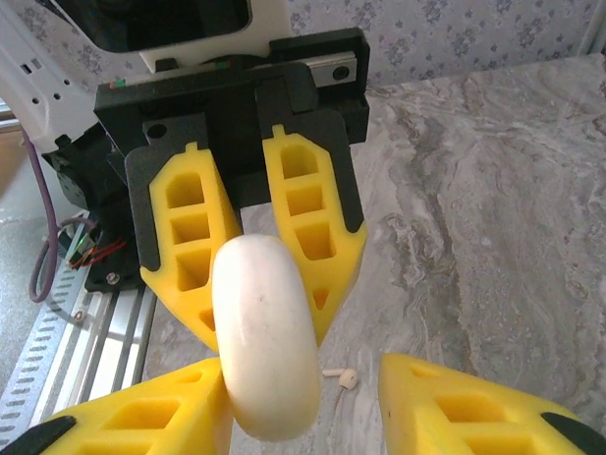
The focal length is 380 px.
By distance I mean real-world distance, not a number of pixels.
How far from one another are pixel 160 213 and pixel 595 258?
436mm

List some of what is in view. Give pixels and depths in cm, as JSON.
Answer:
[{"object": "charging case", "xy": [265, 337], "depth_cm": 7.7}, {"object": "earbud", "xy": [344, 377], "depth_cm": 32.7}]

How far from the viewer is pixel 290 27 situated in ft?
0.436

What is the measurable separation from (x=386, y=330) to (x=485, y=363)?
8.8cm

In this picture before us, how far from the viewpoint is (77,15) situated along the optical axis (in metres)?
0.089

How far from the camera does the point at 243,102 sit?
0.128 metres

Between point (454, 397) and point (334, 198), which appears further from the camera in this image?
point (334, 198)

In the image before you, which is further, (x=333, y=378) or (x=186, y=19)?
(x=333, y=378)

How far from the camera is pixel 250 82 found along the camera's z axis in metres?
0.123

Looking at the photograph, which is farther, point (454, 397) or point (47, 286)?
point (47, 286)

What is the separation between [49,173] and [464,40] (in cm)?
72.0

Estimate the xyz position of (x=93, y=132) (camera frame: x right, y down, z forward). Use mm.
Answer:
(-208, -95, 380)

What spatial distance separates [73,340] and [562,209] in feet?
1.814

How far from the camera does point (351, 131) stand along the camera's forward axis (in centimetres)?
15.4

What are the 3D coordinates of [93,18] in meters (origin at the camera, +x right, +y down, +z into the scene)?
(-0.050, -0.050, 0.091)

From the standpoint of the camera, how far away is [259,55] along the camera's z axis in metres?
0.139

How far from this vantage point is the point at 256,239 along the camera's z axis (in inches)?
3.62

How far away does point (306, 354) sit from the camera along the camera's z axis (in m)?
0.078
